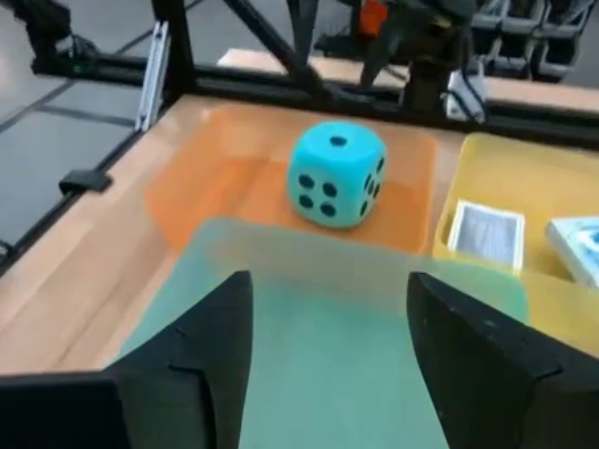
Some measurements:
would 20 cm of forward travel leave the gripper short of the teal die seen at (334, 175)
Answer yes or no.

Yes.

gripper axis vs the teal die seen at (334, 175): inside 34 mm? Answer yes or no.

No.

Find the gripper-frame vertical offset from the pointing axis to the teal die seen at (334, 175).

Down by 4.6 cm.

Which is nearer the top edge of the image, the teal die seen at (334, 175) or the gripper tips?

The teal die seen at (334, 175).

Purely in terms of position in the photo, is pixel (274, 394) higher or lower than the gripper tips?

Lower.

